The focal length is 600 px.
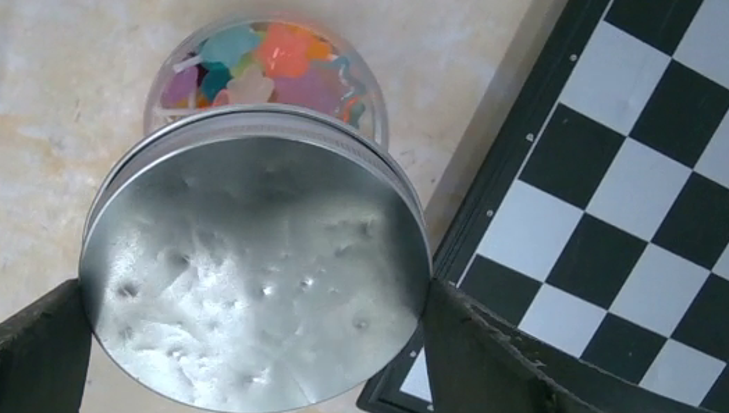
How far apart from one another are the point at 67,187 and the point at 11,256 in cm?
4.1

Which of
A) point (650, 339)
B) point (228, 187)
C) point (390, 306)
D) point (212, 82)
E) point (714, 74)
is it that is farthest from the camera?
point (650, 339)

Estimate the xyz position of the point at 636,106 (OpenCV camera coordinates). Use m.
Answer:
(0.112, -0.042, 0.270)

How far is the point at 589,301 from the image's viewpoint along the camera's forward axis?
289mm

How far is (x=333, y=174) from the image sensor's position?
0.126 m

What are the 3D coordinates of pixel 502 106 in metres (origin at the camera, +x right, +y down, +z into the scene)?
(0.060, -0.045, 0.279)

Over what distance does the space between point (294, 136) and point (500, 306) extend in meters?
0.184

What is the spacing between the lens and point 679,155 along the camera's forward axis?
28.0 cm

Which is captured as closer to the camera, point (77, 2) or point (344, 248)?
point (344, 248)

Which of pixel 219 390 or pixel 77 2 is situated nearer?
pixel 219 390

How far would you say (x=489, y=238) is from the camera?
0.888 ft

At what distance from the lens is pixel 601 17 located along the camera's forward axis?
10.15 inches

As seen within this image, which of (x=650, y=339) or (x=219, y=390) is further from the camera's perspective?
(x=650, y=339)

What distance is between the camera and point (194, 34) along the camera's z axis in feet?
0.791

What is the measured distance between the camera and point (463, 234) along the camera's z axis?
268mm

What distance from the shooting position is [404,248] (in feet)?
0.452

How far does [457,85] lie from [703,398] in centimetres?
19.6

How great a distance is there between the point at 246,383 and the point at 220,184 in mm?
53

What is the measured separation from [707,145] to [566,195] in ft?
0.213

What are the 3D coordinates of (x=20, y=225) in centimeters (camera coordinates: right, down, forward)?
(-15.0, 0.9, 24.3)

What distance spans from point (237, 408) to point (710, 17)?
9.68 inches

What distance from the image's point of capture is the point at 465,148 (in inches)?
11.04

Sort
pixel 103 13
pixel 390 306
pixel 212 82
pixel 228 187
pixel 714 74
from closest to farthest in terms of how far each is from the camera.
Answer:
pixel 228 187, pixel 390 306, pixel 212 82, pixel 103 13, pixel 714 74
